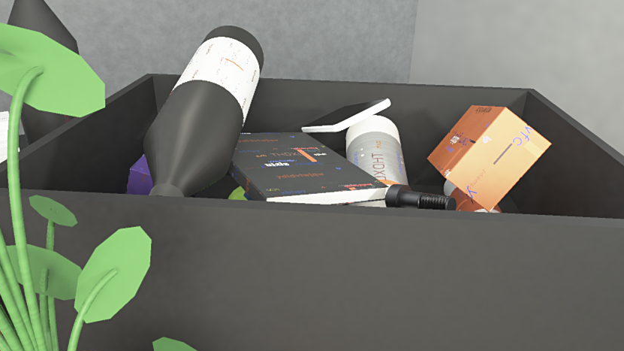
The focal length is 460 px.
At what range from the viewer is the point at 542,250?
35.4 centimetres

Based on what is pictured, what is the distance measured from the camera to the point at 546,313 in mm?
380

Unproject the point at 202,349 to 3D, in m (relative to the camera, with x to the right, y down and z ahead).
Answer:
(-0.102, 0.162, 0.427)

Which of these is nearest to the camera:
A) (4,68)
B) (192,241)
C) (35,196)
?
(4,68)

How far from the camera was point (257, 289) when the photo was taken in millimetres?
391

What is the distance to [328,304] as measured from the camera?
39.3cm

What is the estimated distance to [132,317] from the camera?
0.41 meters

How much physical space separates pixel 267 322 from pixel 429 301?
0.467 feet

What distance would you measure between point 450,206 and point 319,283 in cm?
14.9

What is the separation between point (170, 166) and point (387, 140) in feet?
0.94

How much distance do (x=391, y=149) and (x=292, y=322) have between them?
0.27 meters

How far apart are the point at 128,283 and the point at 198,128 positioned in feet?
0.71

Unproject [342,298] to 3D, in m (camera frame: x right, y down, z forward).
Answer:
(0.026, 0.104, 0.388)

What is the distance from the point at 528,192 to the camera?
663 millimetres

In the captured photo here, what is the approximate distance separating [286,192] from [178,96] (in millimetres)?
154

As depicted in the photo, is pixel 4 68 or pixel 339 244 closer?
pixel 4 68

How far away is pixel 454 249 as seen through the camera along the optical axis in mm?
359

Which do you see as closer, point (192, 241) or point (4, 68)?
point (4, 68)

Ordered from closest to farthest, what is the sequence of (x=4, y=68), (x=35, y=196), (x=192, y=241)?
(x=4, y=68), (x=35, y=196), (x=192, y=241)

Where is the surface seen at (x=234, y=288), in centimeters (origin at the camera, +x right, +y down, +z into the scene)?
(-6.6, 9.6, 39.2)

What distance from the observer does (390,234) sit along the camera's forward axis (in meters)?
0.36

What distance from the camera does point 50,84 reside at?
0.653ft
